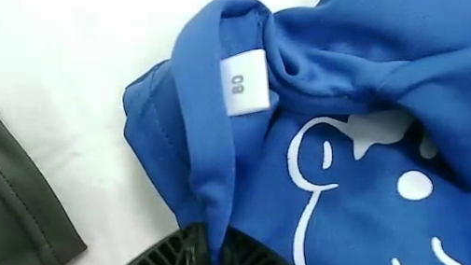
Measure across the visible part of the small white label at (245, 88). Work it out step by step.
Physical size ≈ 2.0 cm
Opposite edges: (241, 53), (248, 113)
Size in the image = √((248 − 241)² + (113 − 53)²) = 60 px
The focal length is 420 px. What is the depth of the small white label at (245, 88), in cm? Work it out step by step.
Depth = focal length × physical size ÷ size in the image = 420 × 2.0 ÷ 60 = 14.0 cm
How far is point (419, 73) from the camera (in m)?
0.133
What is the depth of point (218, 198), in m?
0.130
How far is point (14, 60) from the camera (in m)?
0.196
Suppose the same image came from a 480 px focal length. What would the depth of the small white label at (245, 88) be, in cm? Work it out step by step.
Depth = focal length × physical size ÷ size in the image = 480 × 2.0 ÷ 60 = 16.0 cm
